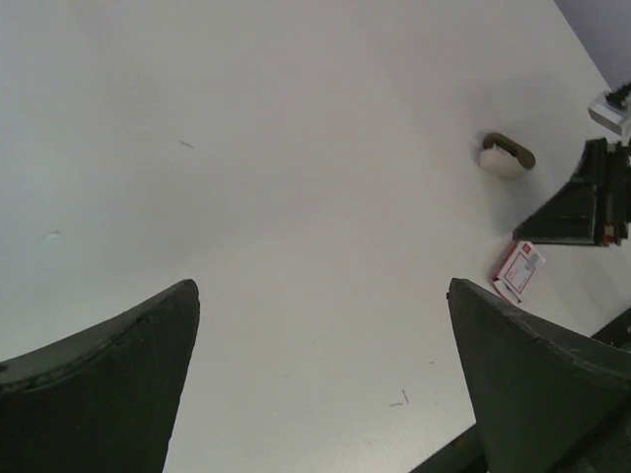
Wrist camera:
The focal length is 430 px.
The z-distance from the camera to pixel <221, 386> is 33.8 cm.
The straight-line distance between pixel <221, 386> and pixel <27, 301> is 15.6 cm.
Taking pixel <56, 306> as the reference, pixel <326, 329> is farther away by 5.8 cm.
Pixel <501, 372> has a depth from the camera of 10.3 cm.
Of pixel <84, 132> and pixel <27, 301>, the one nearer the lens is pixel <27, 301>.
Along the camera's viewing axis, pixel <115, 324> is 10.3 cm out.
